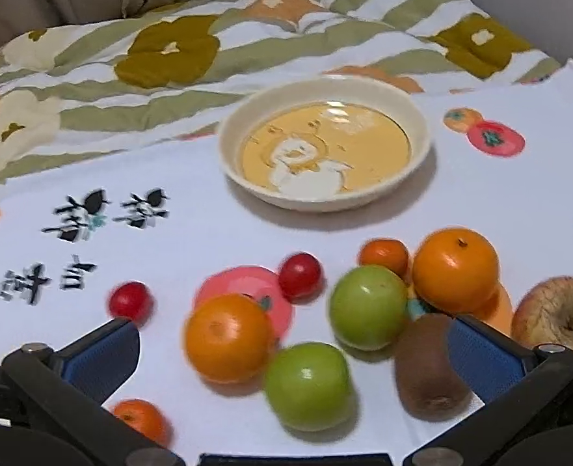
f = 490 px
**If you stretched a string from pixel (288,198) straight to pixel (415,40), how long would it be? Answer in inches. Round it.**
27 in

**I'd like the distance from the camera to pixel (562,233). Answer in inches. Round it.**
14 in

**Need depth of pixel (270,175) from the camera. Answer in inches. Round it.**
17 in

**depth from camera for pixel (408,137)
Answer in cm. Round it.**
45 cm

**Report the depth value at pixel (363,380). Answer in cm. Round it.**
30 cm

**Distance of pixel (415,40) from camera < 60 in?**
yes

